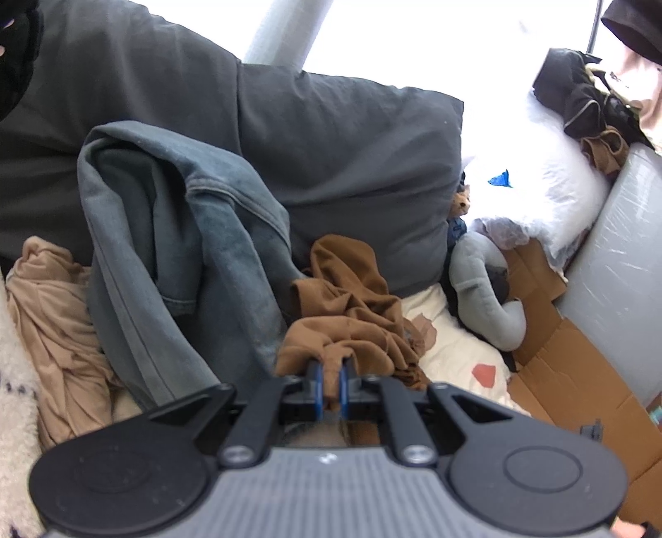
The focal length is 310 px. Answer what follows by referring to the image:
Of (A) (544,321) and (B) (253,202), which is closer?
(B) (253,202)

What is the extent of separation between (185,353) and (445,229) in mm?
583

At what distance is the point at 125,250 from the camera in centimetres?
21.0

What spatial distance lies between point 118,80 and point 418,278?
1.939 feet

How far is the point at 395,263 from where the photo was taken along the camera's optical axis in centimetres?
54.9

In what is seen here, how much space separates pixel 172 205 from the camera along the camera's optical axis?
0.245m

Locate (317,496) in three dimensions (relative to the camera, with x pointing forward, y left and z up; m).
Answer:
(0.047, 0.002, -0.038)

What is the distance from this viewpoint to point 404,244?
1.794ft

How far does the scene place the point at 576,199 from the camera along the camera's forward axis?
21.15 inches

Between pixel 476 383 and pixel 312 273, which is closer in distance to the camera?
pixel 312 273

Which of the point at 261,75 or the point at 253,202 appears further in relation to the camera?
the point at 261,75

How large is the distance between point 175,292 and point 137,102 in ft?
0.710

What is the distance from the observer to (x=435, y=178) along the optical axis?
20.19 inches

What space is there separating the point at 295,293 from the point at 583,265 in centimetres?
76.0

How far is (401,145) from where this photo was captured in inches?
17.91

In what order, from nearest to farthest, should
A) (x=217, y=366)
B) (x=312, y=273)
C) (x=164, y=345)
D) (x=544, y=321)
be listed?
(x=164, y=345) < (x=217, y=366) < (x=312, y=273) < (x=544, y=321)

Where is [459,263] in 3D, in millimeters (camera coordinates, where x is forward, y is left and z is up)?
(604, -278, 57)

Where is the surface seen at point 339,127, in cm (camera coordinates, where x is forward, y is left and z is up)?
(39.2, -1.5, 23.4)

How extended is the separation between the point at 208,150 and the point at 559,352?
86.0 centimetres

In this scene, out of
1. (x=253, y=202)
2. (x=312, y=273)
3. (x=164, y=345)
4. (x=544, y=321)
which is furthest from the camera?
(x=544, y=321)

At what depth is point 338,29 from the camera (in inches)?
15.57

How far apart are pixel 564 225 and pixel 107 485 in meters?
0.837

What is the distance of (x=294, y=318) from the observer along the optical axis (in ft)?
1.125
